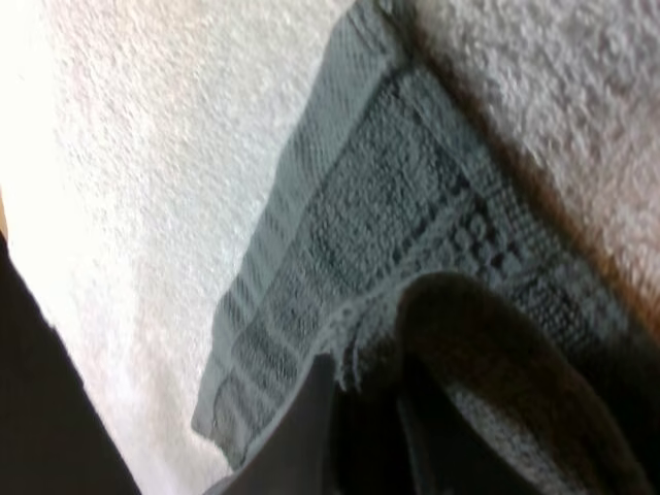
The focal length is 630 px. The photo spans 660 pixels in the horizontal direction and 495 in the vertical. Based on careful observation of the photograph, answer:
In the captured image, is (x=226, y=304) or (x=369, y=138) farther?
(x=226, y=304)

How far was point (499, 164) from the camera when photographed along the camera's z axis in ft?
0.43

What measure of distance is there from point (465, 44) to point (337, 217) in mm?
71

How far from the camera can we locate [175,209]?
0.28 meters

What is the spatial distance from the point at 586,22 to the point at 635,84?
0.53 inches

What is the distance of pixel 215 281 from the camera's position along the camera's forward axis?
0.28 m

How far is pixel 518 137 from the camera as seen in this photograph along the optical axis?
12.7 cm

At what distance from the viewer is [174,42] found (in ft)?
0.74

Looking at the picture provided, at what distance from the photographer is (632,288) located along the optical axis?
119 millimetres

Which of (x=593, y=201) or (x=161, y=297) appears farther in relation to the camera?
(x=161, y=297)

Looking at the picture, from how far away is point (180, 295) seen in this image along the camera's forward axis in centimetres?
32.0

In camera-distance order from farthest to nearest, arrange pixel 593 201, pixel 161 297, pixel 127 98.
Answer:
pixel 161 297 > pixel 127 98 > pixel 593 201

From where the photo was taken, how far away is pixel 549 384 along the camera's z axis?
140 mm

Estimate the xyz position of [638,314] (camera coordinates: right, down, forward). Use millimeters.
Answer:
(57, 11, 120)

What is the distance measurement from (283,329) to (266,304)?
1.2 cm

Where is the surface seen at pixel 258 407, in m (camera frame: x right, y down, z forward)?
(-0.037, 0.071, 0.296)

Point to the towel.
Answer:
(413, 308)

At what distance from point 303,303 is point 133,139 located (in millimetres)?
127
